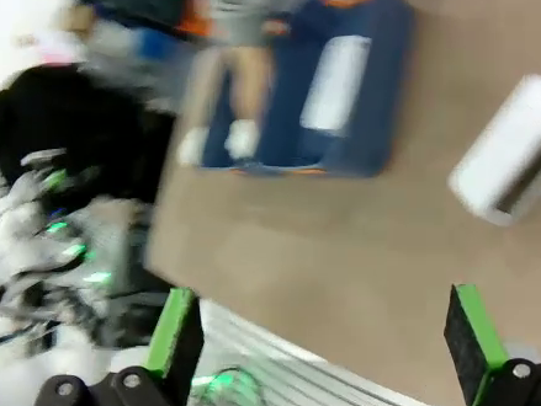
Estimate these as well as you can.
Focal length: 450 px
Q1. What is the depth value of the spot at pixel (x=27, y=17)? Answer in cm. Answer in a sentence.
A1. The distance from the camera to the spot at pixel (x=27, y=17) is 435.8 centimetres.

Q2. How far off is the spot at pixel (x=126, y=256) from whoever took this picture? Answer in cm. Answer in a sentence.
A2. The z-distance from the camera to the spot at pixel (x=126, y=256) is 204.1 centimetres.

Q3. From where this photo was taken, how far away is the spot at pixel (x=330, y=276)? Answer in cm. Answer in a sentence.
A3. The z-distance from the camera to the spot at pixel (x=330, y=276) is 59.2 centimetres.

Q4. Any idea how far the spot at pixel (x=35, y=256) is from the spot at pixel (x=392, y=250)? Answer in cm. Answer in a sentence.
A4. As the crow flies, the spot at pixel (x=35, y=256) to the spot at pixel (x=392, y=250) is 86.4 centimetres.

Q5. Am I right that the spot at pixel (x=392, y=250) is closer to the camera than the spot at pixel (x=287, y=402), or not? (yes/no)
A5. yes

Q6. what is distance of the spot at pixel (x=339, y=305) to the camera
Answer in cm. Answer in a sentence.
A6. The distance between the camera and the spot at pixel (x=339, y=305) comes out to 56.7 centimetres.

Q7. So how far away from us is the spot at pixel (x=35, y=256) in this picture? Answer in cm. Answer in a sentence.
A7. The camera is separated from the spot at pixel (x=35, y=256) by 98.7 centimetres.

